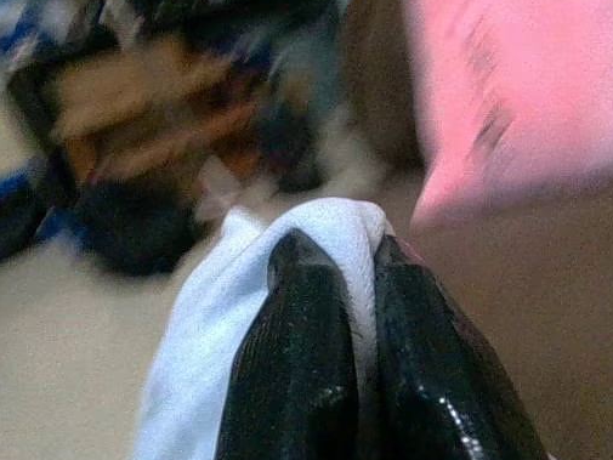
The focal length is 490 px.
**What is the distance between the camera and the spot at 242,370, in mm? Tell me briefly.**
That's 65 mm.

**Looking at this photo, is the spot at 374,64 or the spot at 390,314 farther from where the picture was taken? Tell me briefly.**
My answer is the spot at 374,64.

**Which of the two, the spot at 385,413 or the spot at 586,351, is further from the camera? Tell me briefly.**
Probably the spot at 586,351.

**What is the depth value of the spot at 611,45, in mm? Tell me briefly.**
Depth: 386 mm.

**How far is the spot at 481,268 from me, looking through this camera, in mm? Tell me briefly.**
Its depth is about 372 mm.

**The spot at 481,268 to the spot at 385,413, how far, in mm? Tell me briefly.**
Just about 327 mm.

